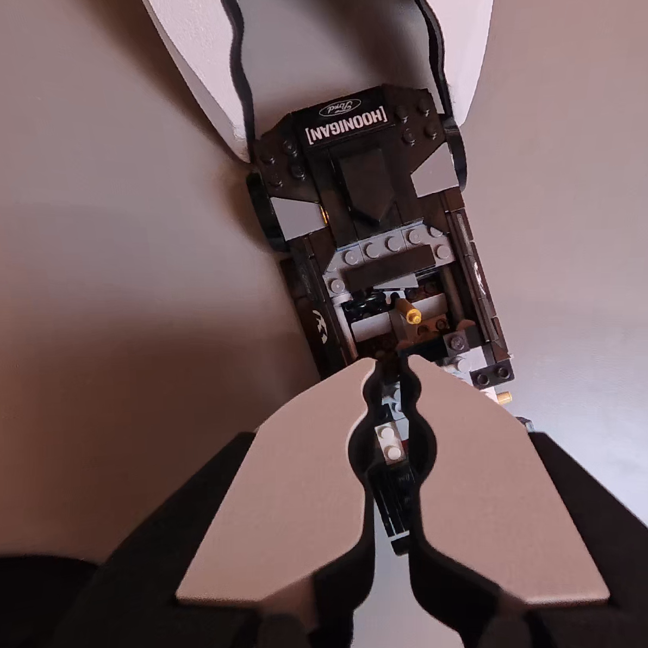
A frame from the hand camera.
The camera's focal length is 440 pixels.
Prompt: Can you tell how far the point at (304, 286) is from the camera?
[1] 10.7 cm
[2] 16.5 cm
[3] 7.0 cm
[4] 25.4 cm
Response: [2] 16.5 cm

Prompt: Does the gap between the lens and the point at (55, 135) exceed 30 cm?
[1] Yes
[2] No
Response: [2] No

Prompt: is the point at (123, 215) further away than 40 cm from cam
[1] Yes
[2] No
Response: [2] No

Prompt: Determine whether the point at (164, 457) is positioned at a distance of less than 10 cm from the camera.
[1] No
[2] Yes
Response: [1] No

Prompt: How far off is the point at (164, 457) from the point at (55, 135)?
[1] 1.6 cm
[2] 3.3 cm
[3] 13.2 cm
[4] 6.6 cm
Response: [3] 13.2 cm

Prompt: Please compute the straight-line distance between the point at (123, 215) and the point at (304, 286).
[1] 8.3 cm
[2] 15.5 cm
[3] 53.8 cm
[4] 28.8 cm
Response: [1] 8.3 cm

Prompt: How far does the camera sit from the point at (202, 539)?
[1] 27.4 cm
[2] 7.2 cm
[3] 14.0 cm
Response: [2] 7.2 cm

